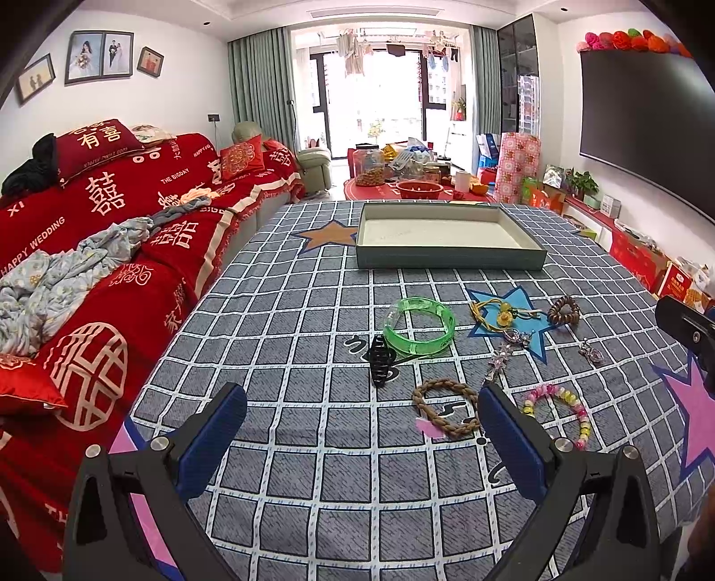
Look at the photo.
> Is the camera more than 37 centimetres away from point [260, 434]? Reply YES or NO.
NO
> Need depth of point [186, 384] from the camera.
23.2 centimetres.
> So how far away from us is point [421, 415] in this picture?
It's roughly 20.0 centimetres from the lens.
